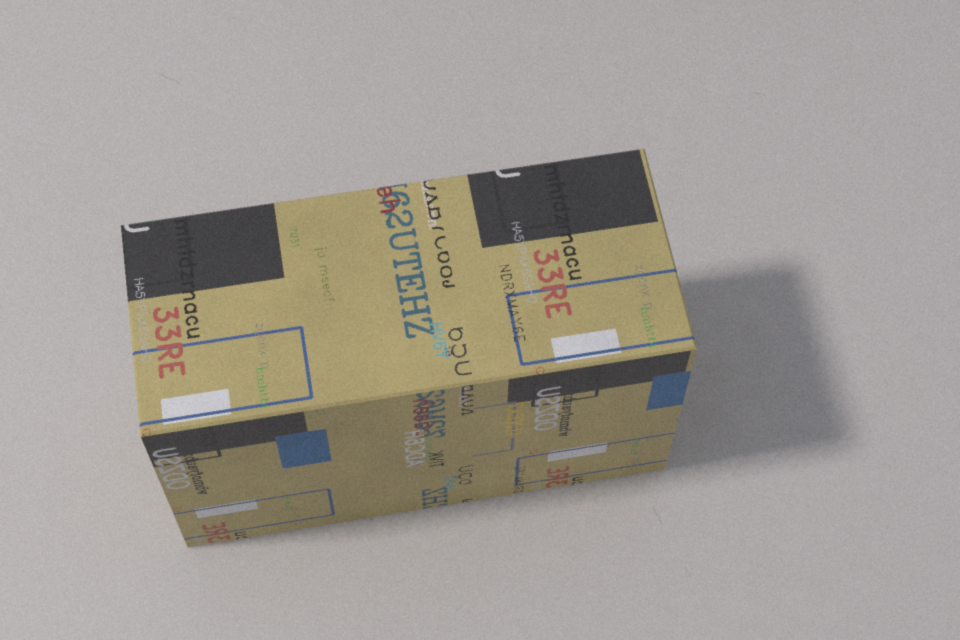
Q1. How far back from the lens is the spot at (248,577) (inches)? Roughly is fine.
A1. 21

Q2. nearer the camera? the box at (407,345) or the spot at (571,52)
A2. box at (407,345)

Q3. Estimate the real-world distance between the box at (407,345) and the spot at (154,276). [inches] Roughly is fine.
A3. 3

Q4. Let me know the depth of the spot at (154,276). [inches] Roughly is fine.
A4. 19

